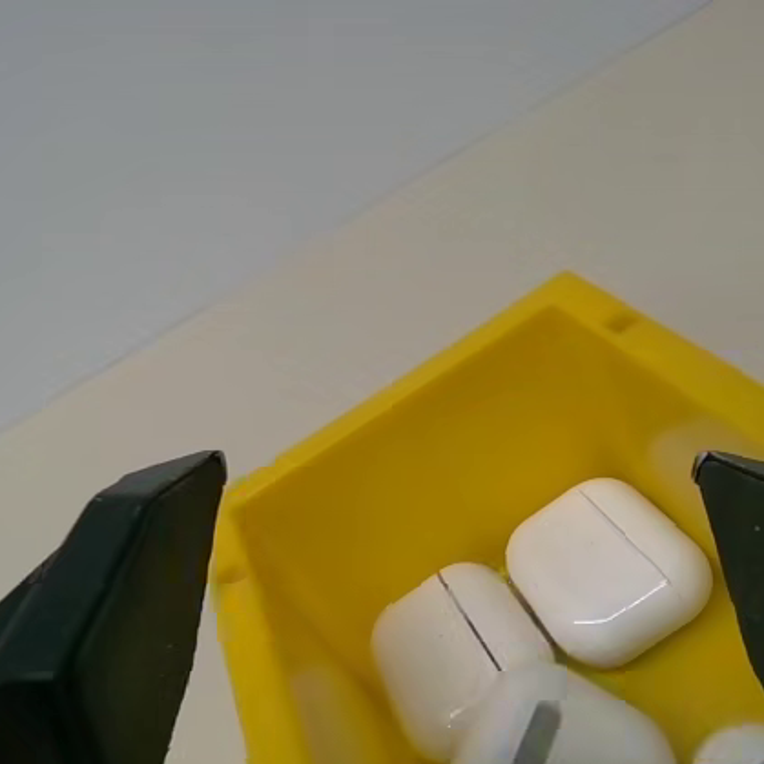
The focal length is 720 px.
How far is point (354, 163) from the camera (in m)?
0.453
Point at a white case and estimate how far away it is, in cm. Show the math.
Pixel: (608, 573)
Endpoints: (560, 498), (658, 640)
Span in pixels = √((658 - 560)² + (640 - 498)²) = 173 px
Actual span ≈ 4.8 cm
Distance = focal length × actual span / span in pixels = 720 × 4.8 / 173 = 20.0 cm
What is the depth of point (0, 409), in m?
0.489
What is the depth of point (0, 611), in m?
0.064
